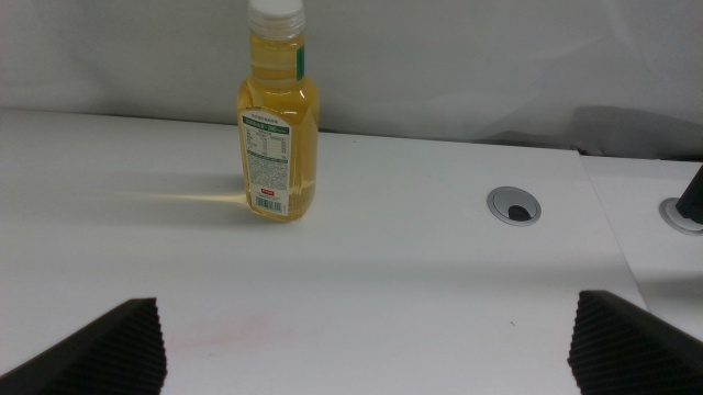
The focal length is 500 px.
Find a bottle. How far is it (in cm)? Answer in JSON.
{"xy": [279, 94], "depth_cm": 38.3}
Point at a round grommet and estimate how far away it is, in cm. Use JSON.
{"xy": [513, 204], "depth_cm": 52.0}
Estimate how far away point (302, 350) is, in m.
0.389
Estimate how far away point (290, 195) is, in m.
0.454
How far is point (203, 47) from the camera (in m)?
0.519
